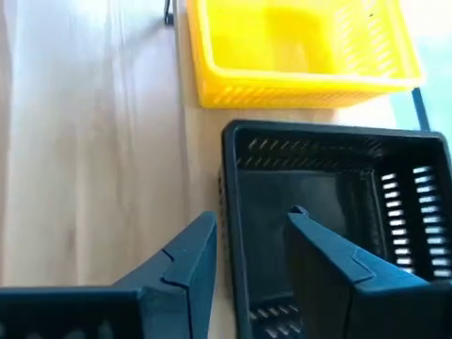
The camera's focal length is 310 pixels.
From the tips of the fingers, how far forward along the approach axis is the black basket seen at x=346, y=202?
16.8 centimetres

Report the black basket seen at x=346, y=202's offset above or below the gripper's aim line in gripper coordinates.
7.7 centimetres down

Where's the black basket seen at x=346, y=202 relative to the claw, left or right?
Right

